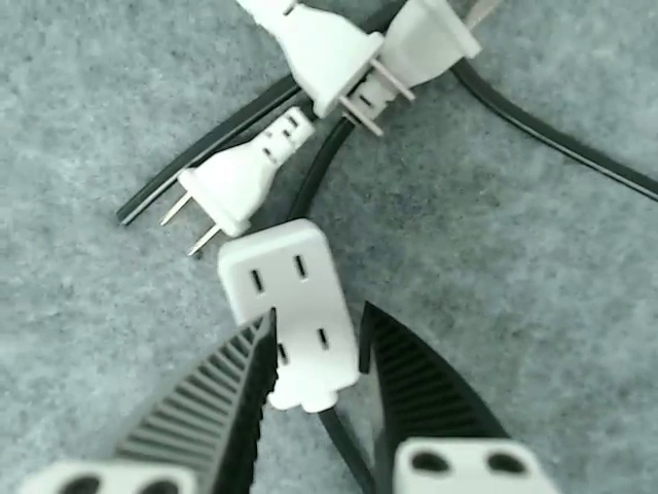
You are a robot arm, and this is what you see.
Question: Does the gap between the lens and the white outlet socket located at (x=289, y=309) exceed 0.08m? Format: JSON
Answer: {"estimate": true}

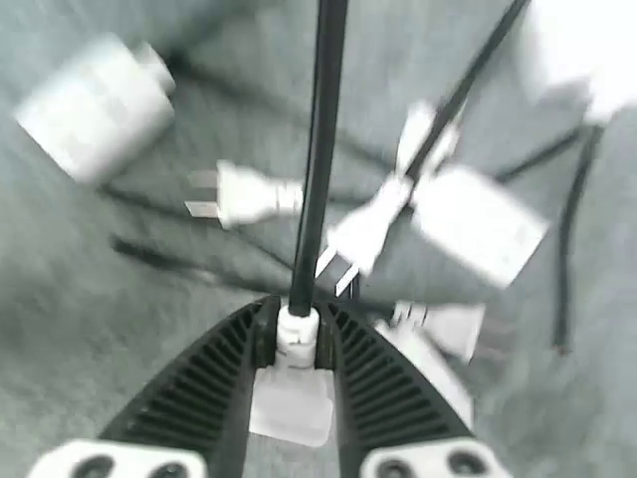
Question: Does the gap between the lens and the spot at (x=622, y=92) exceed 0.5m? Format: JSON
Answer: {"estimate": false}

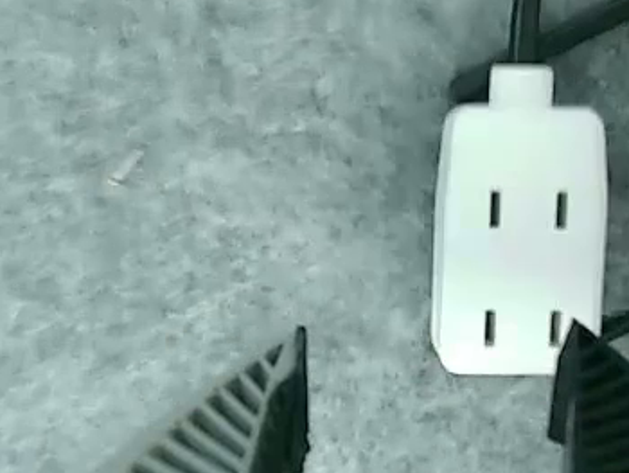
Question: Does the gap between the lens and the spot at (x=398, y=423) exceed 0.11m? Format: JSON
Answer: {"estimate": true}

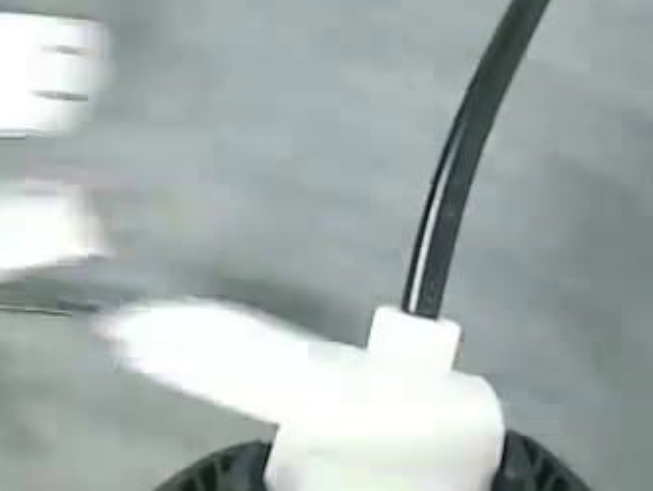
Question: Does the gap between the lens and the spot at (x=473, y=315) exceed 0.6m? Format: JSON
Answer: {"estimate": false}

